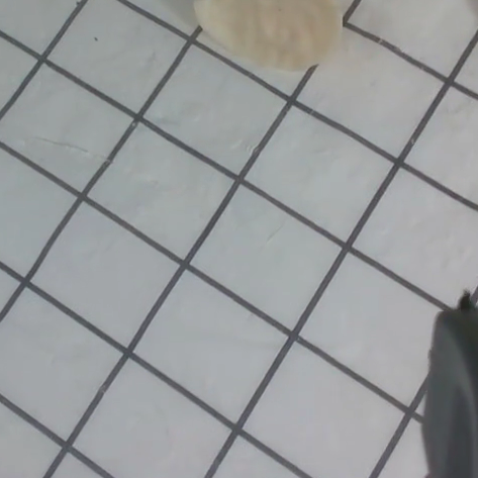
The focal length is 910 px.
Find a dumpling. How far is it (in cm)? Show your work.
Position in the image: (272, 25)
Opposite edges: (202, 28), (342, 28)
Size in the image = 342 - 202 = 140 px
Physical size ~ 5.7 cm
Distance from the camera = focal length * physical size / size in the image = 910 * 5.7 / 140 = 37.0 cm
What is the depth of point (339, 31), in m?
0.34
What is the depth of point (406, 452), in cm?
32.7
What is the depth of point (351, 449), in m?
0.33
